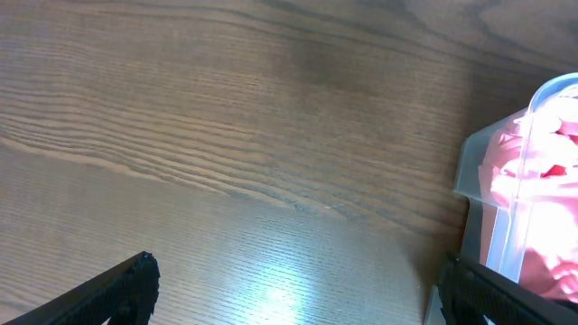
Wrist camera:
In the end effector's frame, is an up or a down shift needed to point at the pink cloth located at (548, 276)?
down
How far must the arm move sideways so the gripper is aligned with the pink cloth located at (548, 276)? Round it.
right by 19 cm
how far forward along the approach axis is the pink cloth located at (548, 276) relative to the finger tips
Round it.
9 cm
